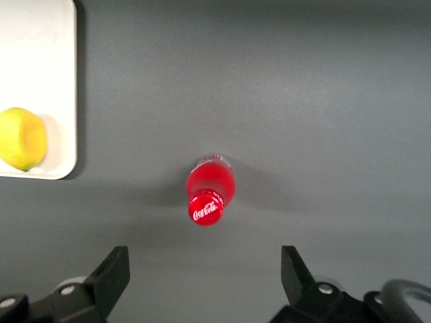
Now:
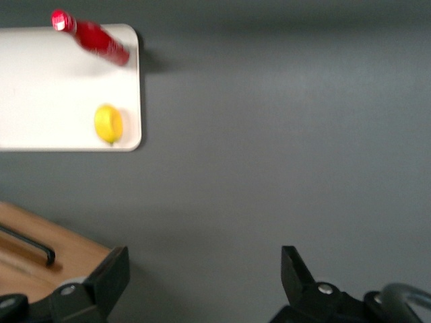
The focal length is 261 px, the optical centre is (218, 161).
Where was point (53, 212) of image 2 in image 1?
out of view
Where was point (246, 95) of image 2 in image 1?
[242, 107]
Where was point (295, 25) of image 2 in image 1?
[322, 8]
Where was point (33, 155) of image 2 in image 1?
out of view
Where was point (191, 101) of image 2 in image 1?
[157, 112]
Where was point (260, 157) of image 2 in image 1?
[257, 201]
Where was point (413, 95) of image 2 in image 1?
out of view
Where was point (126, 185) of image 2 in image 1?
[52, 231]
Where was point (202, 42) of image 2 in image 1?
[178, 21]
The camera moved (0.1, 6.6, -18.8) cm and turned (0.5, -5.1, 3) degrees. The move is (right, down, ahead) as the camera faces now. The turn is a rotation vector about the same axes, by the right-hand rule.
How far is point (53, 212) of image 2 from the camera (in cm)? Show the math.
In image 1: out of view, so can't triangulate
Depth by eye ~ 61.9 cm
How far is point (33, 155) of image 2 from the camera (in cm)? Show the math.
In image 1: out of view, so can't triangulate
Depth by eye ~ 60.5 cm
